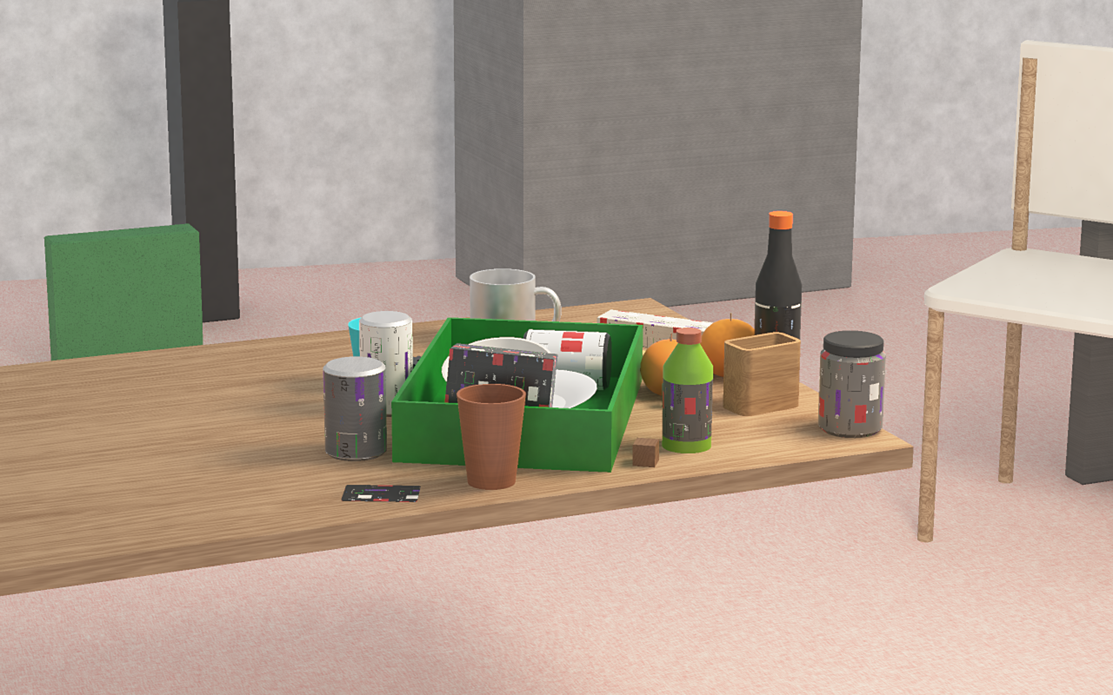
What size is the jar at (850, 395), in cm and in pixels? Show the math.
Real size ≈ 13.1 cm
Edges: (849, 437), (854, 330)
Size in the image = sqrt((854 - 849)^2 + (437 - 330)^2) = 107 px
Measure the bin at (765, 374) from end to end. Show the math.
Real size ≈ 9.7 cm
Edges: (723, 373), (799, 375)
Size in the image = sqrt((799 - 723)^2 + (375 - 373)^2) = 76 px
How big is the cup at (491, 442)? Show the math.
Real size ≈ 12.5 cm
Edges: (491, 384), (491, 489)
Size in the image = 489 - 384 = 105 px
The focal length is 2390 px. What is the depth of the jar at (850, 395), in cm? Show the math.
Depth = focal length * real size / size in the image = 2390 * 13.1 / 107 = 292.6 cm
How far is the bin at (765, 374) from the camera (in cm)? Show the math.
Depth = focal length * real size / size in the image = 2390 * 9.7 / 76 = 305.0 cm
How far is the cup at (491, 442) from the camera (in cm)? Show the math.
Depth = focal length * real size / size in the image = 2390 * 12.5 / 105 = 284.5 cm
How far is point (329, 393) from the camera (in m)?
2.818
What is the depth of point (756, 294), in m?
3.092
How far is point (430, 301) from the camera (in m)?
5.888
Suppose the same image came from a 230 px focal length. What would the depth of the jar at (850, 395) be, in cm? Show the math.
Depth = focal length * real size / size in the image = 230 * 13.1 / 107 = 28.2 cm
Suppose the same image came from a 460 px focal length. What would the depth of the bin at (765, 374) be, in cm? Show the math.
Depth = focal length * real size / size in the image = 460 * 9.7 / 76 = 58.7 cm
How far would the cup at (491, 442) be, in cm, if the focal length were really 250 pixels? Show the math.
Depth = focal length * real size / size in the image = 250 * 12.5 / 105 = 29.8 cm
